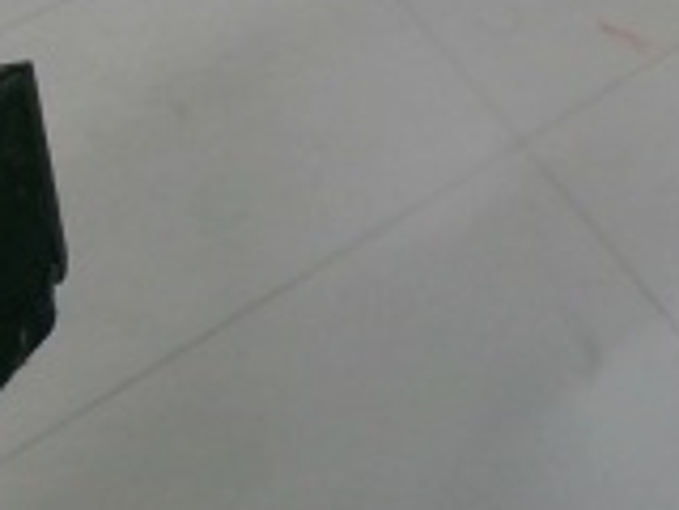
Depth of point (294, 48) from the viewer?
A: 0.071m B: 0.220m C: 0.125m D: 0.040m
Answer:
B
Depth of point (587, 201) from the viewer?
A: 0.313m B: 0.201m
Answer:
B
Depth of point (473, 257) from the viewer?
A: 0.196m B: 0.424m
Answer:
A
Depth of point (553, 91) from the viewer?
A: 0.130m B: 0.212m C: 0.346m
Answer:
B
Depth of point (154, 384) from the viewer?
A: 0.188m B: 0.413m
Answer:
A
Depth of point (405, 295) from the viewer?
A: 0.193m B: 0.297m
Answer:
A
